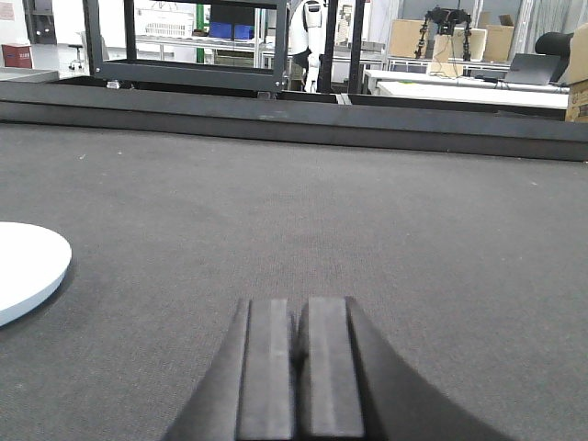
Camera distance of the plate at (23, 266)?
40.2 centimeters
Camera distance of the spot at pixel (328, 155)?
86.6 centimeters
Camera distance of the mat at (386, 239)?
54.2 centimeters
